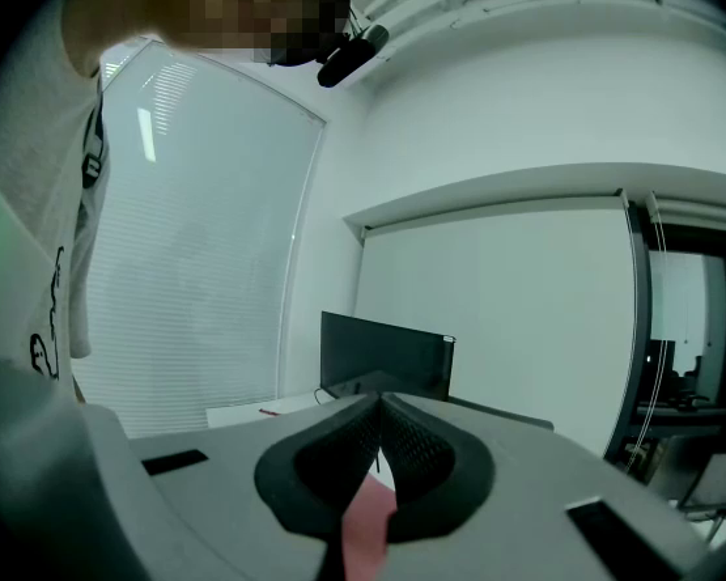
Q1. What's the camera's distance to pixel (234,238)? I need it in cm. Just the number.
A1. 82.5

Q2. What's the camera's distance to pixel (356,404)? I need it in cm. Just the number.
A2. 9.5

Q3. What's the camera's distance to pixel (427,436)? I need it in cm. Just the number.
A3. 6.6

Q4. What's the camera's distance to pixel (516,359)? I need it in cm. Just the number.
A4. 58.0

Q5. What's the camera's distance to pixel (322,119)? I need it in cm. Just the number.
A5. 104.9

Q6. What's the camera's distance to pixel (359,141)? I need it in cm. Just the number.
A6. 124.2

